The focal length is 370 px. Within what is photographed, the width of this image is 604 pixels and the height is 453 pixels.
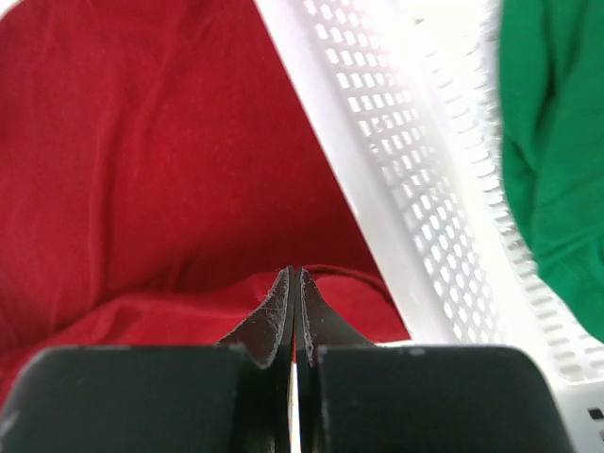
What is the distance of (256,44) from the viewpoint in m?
0.245

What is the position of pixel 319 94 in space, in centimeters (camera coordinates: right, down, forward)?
(0.7, -5.0, 13.8)

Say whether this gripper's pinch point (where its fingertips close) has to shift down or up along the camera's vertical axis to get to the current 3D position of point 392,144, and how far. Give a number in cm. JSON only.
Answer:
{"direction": "up", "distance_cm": 5.7}

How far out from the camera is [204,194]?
0.931 ft

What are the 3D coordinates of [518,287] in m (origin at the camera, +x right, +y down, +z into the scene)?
(0.135, 0.037, 0.226)

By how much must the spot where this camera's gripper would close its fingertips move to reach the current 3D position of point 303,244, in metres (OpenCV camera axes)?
(0.004, -0.008, 0.119)

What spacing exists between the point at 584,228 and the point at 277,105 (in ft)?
0.620

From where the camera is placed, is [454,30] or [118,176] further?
[118,176]

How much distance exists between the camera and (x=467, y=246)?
0.657 ft

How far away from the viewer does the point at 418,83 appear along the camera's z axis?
0.217 m

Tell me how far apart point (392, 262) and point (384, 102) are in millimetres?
78

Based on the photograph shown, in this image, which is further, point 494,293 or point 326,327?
point 494,293

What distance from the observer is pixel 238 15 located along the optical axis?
244mm

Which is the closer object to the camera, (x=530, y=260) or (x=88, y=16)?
(x=530, y=260)

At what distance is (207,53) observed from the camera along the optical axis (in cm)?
25.7

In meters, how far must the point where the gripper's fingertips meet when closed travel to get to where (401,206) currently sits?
0.052

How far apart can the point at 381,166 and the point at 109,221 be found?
268 mm

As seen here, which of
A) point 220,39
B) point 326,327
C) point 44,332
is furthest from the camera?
point 44,332

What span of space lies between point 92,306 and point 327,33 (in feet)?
1.095

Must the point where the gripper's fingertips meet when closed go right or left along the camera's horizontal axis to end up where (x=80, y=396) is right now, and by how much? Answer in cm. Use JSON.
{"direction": "left", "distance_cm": 1.7}

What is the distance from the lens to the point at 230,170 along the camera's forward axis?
0.890 feet

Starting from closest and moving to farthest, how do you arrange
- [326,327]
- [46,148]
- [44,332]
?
[326,327]
[46,148]
[44,332]

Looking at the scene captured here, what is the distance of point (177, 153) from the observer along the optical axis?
283 millimetres

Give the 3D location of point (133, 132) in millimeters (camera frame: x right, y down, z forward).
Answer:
(-132, -75, 291)

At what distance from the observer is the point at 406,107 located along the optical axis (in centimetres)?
19.3

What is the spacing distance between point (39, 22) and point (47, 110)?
68 mm

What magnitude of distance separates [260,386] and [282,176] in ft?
0.726
